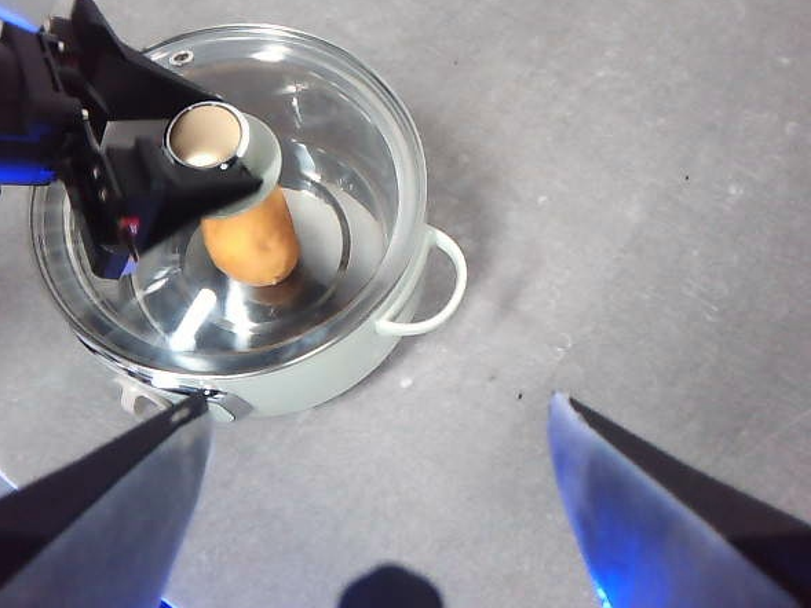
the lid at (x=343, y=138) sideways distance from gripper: Left: 1 inch
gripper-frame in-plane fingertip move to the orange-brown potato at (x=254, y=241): Left: 3 inches, down: 2 inches
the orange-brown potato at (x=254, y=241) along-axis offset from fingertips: 11 inches
